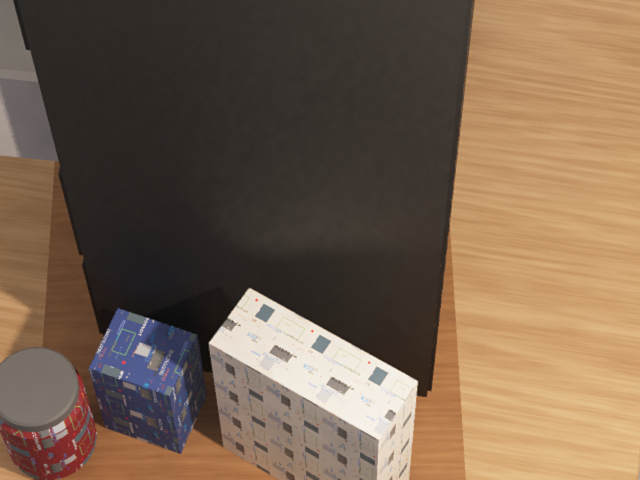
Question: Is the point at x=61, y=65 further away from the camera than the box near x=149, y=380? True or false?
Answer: False

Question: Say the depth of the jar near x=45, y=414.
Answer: 4.9 ft, roughly.

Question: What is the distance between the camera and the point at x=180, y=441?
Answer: About 5.2 ft from the camera.

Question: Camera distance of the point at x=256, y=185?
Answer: That's 4.4 ft.

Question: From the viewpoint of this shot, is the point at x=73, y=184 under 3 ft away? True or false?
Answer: False

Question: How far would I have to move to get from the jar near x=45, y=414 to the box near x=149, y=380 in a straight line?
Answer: ~0.3 ft

